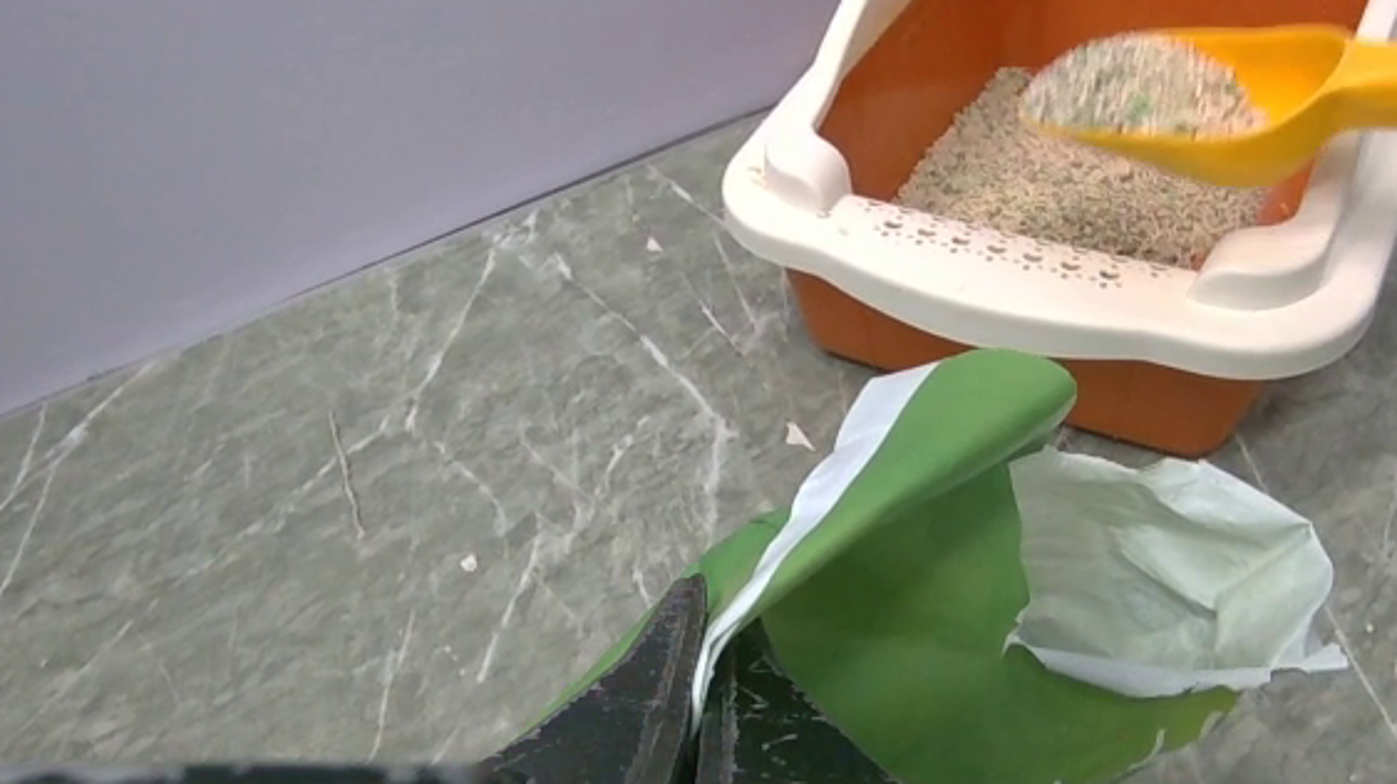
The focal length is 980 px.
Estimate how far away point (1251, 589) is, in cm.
21.0
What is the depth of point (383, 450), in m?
0.541
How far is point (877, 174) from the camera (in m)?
0.565
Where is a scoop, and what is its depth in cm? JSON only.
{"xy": [1318, 80], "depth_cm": 33.6}
